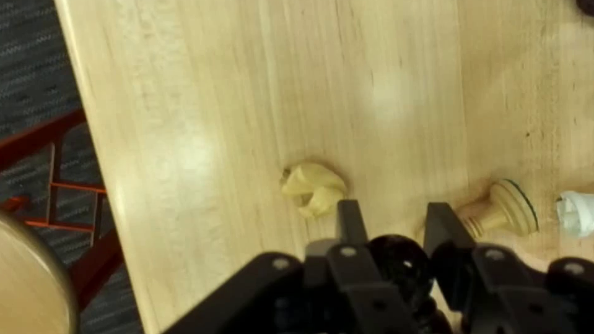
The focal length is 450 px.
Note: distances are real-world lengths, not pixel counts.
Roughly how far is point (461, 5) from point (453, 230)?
13.0 cm

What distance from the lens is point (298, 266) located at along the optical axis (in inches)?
4.67

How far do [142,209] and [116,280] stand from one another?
3.707 feet

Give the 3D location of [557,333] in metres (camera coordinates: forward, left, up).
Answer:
(0.086, -0.051, -0.033)

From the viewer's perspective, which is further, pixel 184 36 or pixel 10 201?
pixel 10 201

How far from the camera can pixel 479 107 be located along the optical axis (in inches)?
9.18

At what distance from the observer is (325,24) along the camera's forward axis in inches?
8.66

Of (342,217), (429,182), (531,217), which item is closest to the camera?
(342,217)

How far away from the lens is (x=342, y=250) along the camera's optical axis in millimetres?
126

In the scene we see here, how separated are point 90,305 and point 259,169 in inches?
47.81

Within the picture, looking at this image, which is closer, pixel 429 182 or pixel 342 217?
pixel 342 217

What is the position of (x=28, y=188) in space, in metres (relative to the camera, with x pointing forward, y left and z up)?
(1.188, 0.683, -0.056)

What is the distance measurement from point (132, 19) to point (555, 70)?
0.690 feet

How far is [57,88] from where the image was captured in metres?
1.15

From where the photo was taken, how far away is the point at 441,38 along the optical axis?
225 mm

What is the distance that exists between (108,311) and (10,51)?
27.88 inches

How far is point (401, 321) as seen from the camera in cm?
8.9

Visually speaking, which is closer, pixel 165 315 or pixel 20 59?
pixel 165 315

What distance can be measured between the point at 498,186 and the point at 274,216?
0.12m

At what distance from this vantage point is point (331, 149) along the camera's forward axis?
23.3 centimetres

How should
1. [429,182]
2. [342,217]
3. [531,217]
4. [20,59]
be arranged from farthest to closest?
[20,59] > [429,182] > [531,217] > [342,217]

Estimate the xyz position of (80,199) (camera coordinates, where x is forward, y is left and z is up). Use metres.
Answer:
(1.172, 0.547, -0.083)

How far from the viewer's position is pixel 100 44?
0.709 feet
